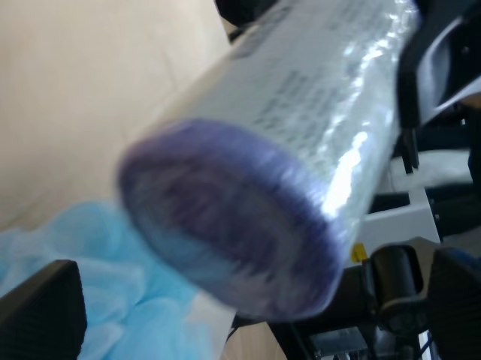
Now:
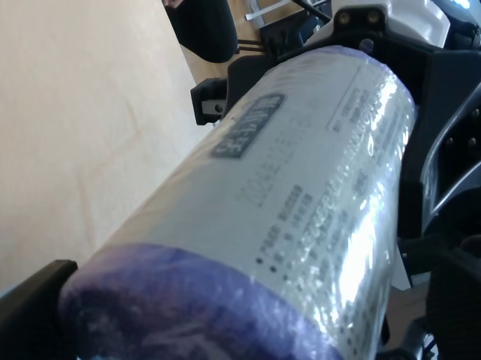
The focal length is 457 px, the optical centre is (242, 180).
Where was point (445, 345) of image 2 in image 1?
on the gripper
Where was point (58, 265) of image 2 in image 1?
on the gripper
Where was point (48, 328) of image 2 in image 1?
on the gripper
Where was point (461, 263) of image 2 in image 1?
on the gripper
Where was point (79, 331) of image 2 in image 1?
on the gripper
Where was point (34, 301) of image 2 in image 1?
on the gripper
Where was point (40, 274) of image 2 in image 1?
on the gripper
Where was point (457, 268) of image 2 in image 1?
on the gripper
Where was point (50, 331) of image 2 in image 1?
on the gripper
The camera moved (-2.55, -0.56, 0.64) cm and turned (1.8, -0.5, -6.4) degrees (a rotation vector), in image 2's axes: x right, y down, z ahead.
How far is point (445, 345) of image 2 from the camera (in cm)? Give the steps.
In image 1: it moves with the camera, so can't triangulate
Estimated depth: about 10.9 cm
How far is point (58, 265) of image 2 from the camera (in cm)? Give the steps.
In image 1: it moves with the camera, so can't triangulate
Estimated depth: about 11.2 cm
